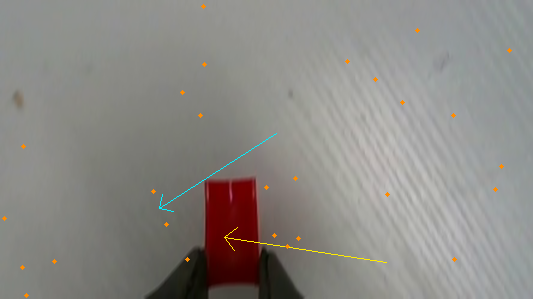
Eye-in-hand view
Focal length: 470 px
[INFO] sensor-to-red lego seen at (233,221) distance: 14.6 cm
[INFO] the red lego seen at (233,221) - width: 1.7 cm
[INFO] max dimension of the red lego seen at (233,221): 3.2 cm
